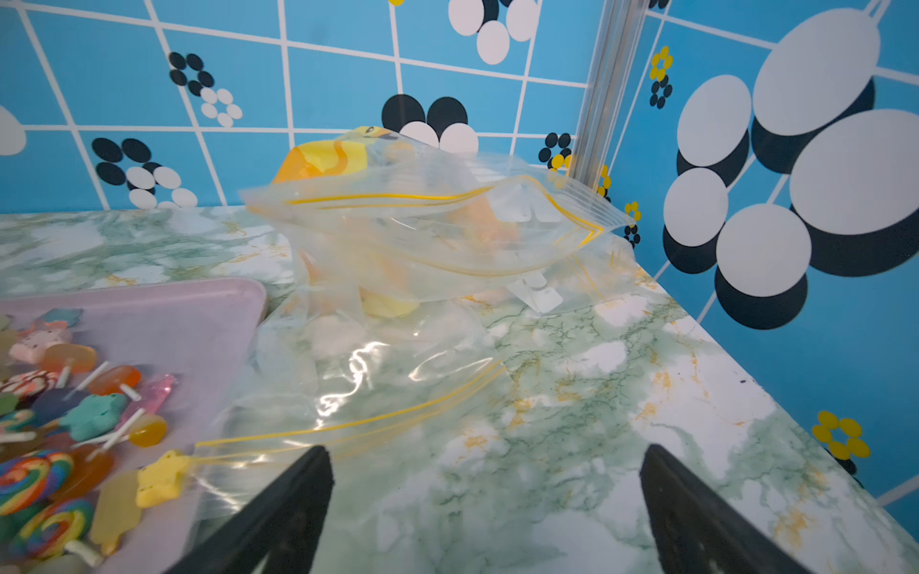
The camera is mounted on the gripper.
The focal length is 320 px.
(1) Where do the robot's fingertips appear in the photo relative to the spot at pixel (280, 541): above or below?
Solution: above
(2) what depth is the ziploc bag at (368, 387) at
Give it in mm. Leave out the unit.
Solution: 213
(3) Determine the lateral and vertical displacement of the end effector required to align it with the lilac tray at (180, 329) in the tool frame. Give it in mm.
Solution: 219 to the left, then 46 down
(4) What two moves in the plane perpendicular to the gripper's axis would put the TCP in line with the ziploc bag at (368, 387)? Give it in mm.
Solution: 73 to the left, then 67 down
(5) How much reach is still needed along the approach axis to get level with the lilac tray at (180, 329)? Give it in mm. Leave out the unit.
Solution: 130
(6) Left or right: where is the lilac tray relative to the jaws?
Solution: left
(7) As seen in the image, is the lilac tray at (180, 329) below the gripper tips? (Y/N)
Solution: N
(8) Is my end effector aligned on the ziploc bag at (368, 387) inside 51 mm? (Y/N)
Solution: N
